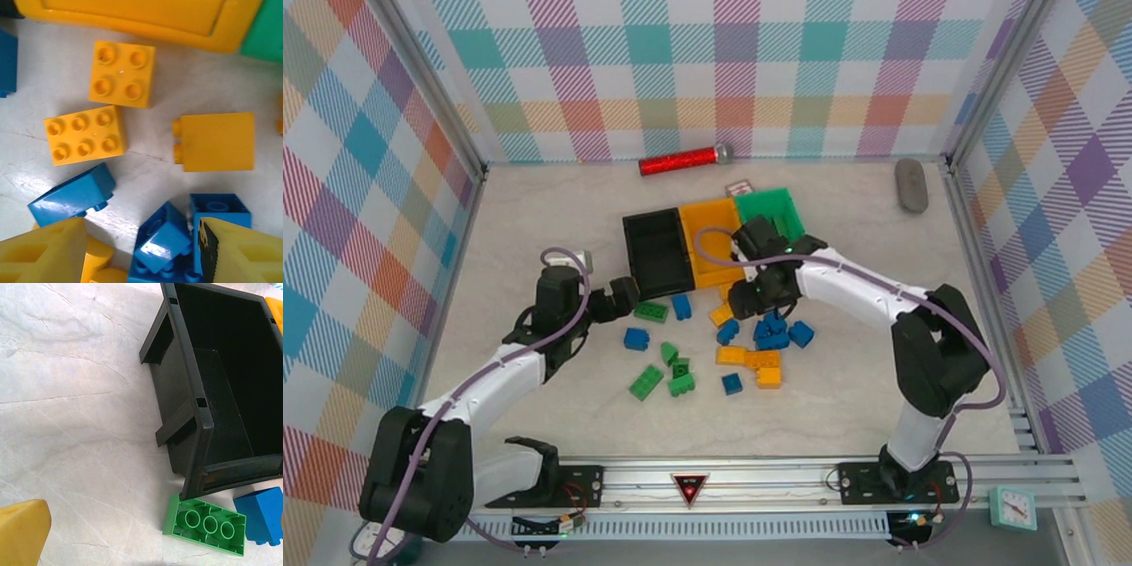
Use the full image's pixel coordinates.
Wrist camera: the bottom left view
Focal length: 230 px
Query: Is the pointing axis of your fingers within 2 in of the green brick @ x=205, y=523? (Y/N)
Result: N
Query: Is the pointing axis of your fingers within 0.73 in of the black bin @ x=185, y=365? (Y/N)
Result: N
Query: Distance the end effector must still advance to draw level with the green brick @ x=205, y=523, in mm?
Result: 66 mm
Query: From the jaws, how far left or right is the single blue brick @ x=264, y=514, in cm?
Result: 8.4 cm right
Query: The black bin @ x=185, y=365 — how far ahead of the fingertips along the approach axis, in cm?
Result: 9.4 cm
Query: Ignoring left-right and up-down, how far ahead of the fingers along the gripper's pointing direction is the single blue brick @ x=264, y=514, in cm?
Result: 7.3 cm
